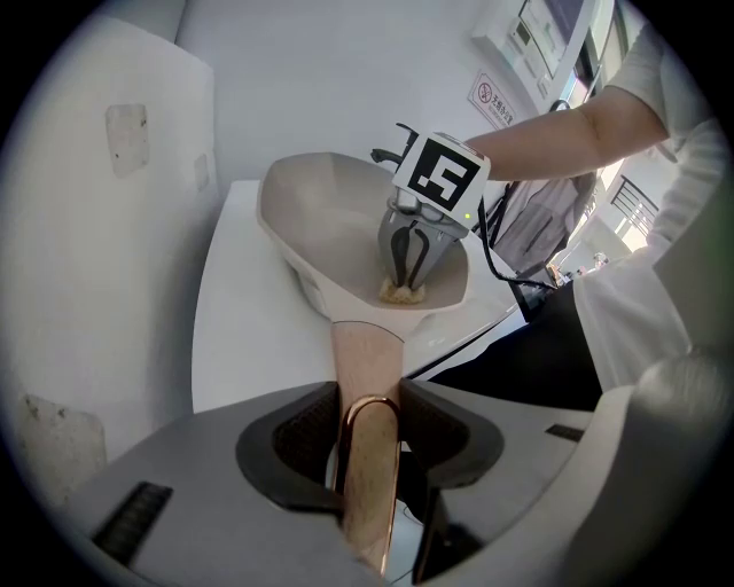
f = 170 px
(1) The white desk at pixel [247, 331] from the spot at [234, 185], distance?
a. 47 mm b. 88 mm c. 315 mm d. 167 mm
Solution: c
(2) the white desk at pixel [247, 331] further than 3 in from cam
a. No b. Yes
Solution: b
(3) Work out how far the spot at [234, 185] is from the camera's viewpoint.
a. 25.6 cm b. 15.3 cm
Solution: a
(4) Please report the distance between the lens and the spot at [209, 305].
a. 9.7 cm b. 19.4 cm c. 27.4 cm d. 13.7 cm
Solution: d
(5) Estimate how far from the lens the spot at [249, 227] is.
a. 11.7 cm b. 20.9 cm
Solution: b
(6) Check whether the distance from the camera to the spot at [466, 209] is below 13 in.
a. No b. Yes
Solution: b
